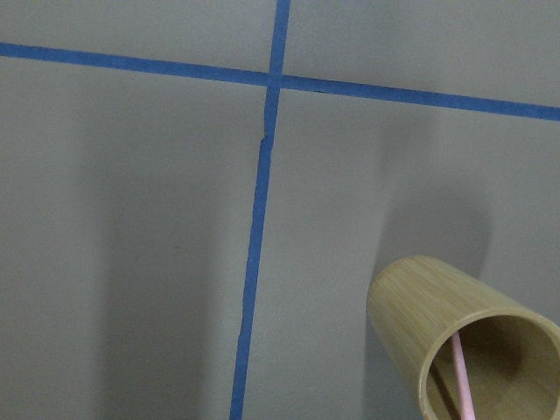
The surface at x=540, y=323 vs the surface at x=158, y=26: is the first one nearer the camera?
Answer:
Yep
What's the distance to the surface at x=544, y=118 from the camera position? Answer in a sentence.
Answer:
I'd say 31.3 cm.
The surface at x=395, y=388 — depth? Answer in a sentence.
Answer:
The camera is 33.3 cm from the surface at x=395, y=388.
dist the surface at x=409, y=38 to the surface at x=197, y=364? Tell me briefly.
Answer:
Roughly 30.7 cm.
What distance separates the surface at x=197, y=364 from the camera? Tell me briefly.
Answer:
Roughly 33.0 cm.
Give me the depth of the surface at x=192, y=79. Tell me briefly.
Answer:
Estimated at 30.8 cm.
